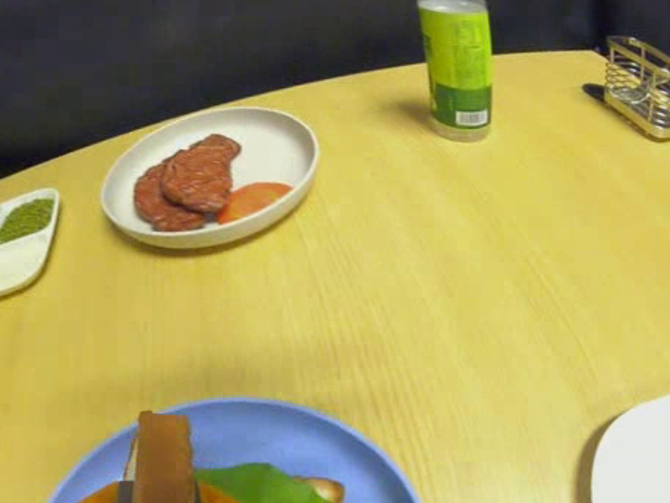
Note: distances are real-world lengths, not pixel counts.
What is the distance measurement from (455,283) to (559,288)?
80 millimetres

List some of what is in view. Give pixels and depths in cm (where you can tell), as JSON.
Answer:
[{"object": "blue plate", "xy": [292, 436], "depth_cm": 24.1}, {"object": "green bottle", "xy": [453, 44], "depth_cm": 37.7}, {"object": "wooden table", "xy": [505, 301], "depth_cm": 31.7}, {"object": "wire holder", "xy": [647, 87]}, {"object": "empty white tray", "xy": [666, 496]}]

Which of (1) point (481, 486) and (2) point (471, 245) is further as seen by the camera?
(2) point (471, 245)

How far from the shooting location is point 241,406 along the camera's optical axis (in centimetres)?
24.5

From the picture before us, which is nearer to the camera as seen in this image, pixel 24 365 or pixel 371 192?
pixel 24 365

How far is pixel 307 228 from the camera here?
38.9 centimetres

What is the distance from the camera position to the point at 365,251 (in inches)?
14.28

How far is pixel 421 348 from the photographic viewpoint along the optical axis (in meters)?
0.296

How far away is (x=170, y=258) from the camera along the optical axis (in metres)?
0.376

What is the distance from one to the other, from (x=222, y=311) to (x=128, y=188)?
0.202 meters

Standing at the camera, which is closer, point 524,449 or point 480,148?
point 524,449

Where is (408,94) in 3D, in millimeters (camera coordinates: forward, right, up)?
(546, 99, 211)

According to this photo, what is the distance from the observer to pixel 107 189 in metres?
0.418

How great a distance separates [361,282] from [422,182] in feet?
0.449

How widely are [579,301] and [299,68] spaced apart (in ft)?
1.585

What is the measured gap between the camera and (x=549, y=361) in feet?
0.916

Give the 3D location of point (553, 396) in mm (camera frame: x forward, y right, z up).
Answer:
(261, 141, -91)

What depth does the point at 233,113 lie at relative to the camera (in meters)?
0.486
